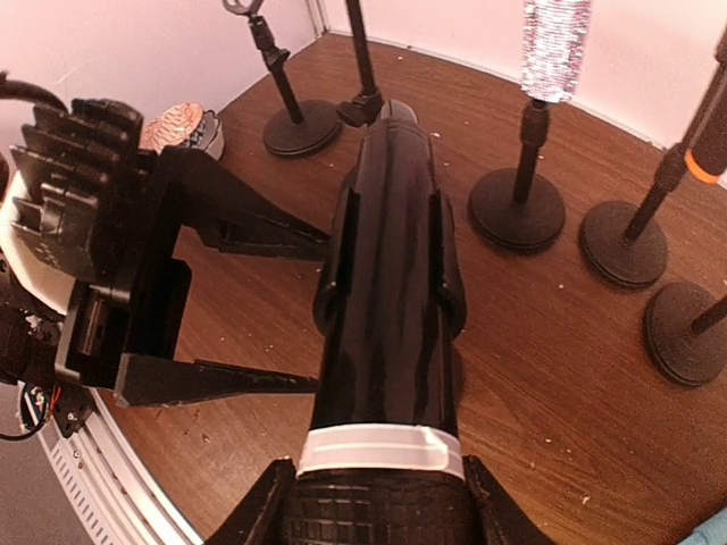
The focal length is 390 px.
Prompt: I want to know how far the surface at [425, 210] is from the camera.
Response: ~12.2 cm

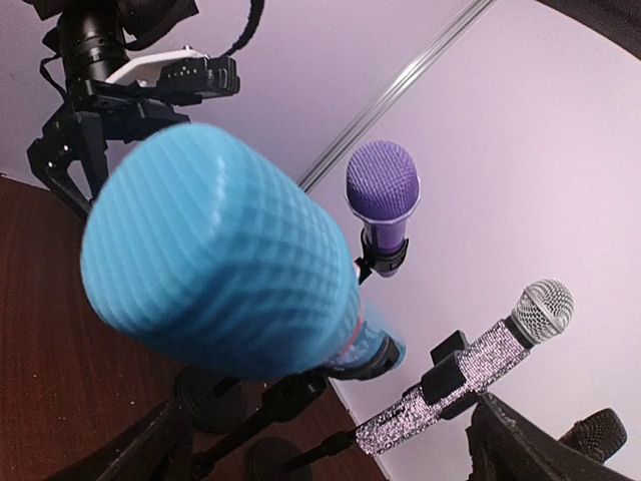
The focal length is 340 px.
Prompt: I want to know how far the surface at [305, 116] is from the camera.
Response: ~69.9 cm

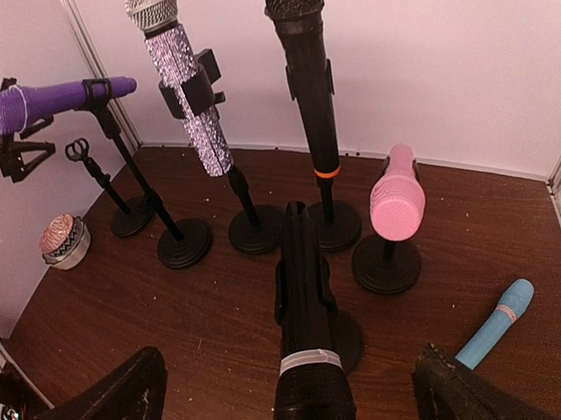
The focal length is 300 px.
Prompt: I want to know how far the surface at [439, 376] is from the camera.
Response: ~7.3 cm

